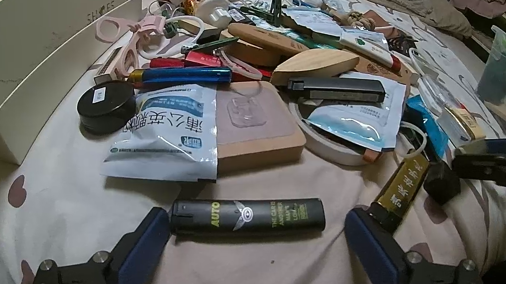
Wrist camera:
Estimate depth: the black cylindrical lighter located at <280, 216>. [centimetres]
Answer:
I'd say 10 cm.
